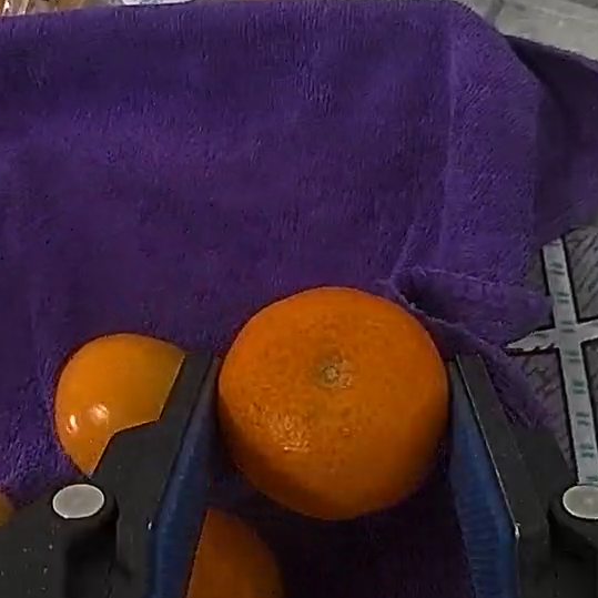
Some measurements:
Operator: Tell me if the large orange at (x=334, y=386) would slide into a 18mm opening without touching the sides. (Y/N)
Robot: N.
Operator: Say the depth of the large orange at (x=334, y=386). (Unit: mm) Use a full sentence.
Robot: The distance between the camera and the large orange at (x=334, y=386) comes out to 102mm.
